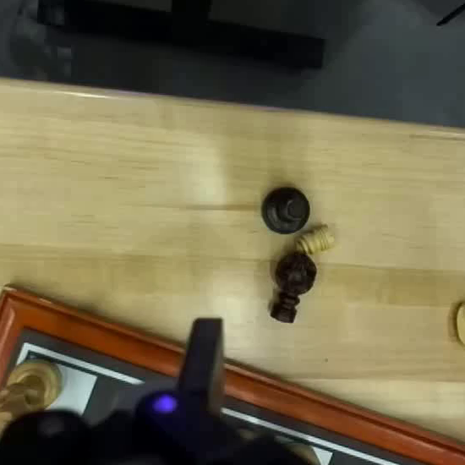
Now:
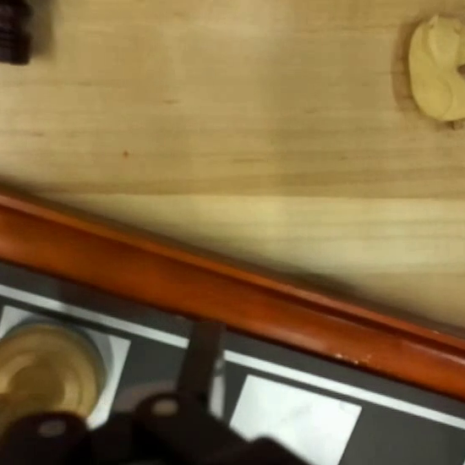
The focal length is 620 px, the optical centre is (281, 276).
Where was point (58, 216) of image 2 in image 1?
[300, 391]
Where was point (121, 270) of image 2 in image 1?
[327, 417]
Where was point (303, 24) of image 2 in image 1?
[409, 303]
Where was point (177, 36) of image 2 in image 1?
[354, 307]
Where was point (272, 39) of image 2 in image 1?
[396, 309]
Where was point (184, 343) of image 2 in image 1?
[356, 454]
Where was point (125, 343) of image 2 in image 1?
[328, 454]
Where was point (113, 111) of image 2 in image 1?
[322, 340]
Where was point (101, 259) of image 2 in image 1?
[319, 411]
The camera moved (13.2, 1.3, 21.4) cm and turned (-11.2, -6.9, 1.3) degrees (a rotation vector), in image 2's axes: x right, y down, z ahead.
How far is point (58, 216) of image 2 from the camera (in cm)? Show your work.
Same point in image 1: (300, 391)
Lens distortion: small
Without the rotation = (300, 391) rotated by (11.2, 6.9, -1.3) degrees = (376, 268)
Disparity in x = 376 - 58 = 318 px
Pixels from centre = 376 - 281 = 95 px
Depth = (focal length * move right - pixels from centre * move ahead) / disparity = (620 * 13.2 - 95 * 21.4) / 318 = (8184 - 2033) / 318 = 6151 / 318 = 19.3 cm
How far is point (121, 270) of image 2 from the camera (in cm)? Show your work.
Same point in image 1: (327, 417)
Lens distortion: small
Without the rotation = (327, 417) rotated by (11.2, 6.9, -1.3) degrees = (403, 293)
Disparity in x = 403 - 121 = 282 px
Pixels from centre = 403 - 281 = 122 px
Depth = (focal length * move right - pixels from centre * move ahead) / disparity = (620 * 13.2 - 122 * 21.4) / 282 = (8184 - 2610.8) / 282 = 5573.2 / 282 = 19.8 cm
